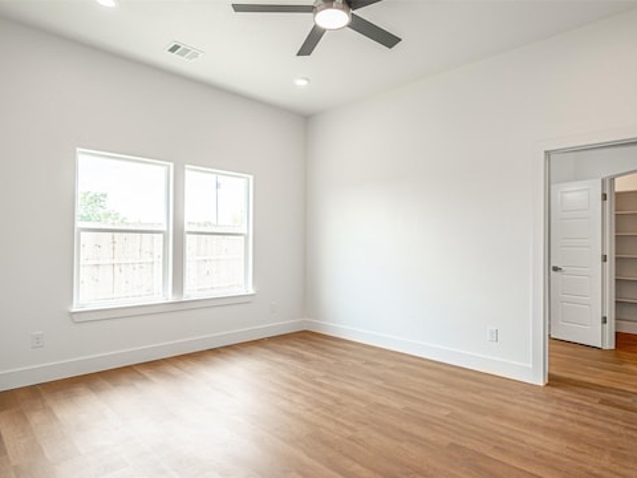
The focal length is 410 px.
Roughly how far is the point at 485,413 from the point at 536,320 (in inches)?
43.7

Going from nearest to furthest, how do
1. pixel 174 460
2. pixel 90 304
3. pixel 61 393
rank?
pixel 174 460
pixel 61 393
pixel 90 304

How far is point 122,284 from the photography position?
421cm

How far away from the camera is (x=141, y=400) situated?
127 inches

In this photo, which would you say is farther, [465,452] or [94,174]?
[94,174]

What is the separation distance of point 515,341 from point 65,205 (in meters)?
4.32

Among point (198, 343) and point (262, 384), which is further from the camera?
point (198, 343)

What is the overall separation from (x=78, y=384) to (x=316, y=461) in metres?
2.42

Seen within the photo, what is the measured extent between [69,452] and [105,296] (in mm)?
1895

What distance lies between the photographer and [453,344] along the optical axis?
414 cm

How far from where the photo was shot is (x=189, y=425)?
278 cm

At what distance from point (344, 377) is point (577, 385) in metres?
2.05

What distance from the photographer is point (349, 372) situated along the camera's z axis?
3.88 metres

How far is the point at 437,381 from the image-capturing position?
3.61 m

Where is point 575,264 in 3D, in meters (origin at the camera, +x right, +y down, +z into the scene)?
(3.29, 0.33, 5.08)

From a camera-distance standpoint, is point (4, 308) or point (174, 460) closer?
point (174, 460)

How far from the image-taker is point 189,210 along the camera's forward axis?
4762 millimetres

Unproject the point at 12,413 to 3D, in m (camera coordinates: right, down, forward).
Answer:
(-2.18, 1.25, 2.98)

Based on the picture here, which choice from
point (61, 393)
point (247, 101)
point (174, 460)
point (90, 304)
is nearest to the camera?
point (174, 460)

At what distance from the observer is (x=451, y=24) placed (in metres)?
3.33

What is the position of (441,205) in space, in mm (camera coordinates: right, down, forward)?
(1316, -362, 4290)

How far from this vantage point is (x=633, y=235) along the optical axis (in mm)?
5720

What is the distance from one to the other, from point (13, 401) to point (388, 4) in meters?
4.17
